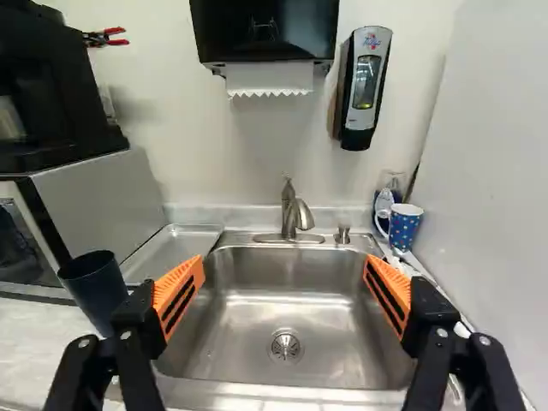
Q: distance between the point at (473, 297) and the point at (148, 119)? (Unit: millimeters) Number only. 1045
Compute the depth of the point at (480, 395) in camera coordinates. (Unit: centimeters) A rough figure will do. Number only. 8
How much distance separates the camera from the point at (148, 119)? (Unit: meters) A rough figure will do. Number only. 0.69
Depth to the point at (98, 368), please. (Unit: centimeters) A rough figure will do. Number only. 10
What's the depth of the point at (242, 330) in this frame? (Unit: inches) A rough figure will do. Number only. 26
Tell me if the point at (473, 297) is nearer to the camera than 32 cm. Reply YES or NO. NO.
